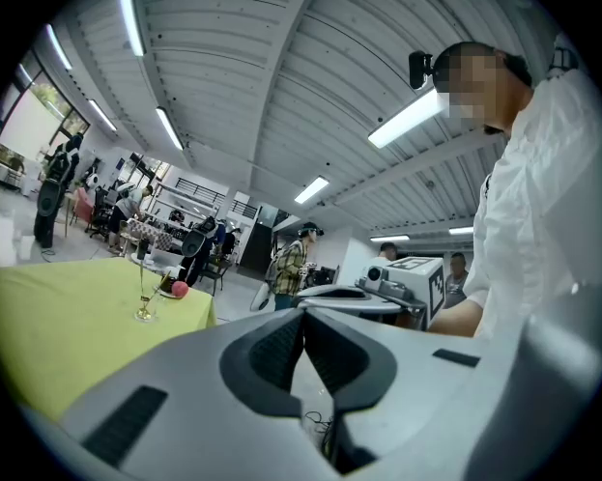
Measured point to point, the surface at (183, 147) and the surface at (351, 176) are 10.3 feet apart.
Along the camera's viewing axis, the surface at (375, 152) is 5.1 feet out.
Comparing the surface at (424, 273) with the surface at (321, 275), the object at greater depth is the surface at (321, 275).
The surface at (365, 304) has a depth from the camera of 0.4 feet.
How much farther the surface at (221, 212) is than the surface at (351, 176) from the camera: 4.0 feet.
